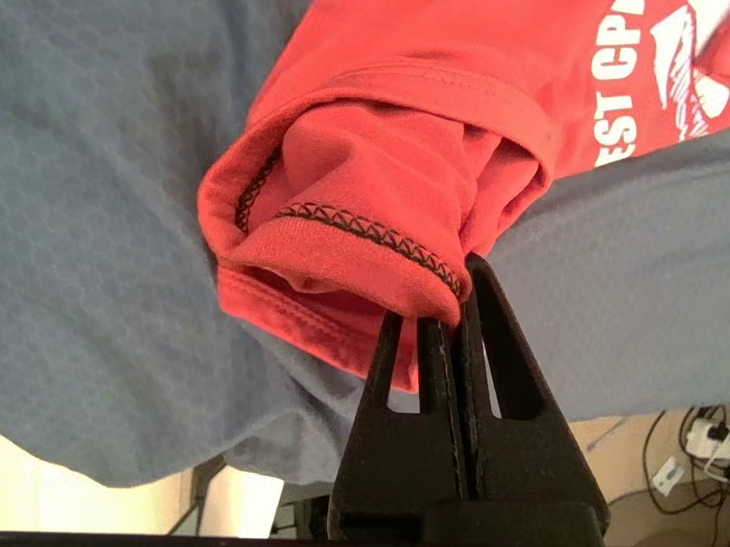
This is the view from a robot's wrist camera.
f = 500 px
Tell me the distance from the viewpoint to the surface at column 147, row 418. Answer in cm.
22.8 cm.

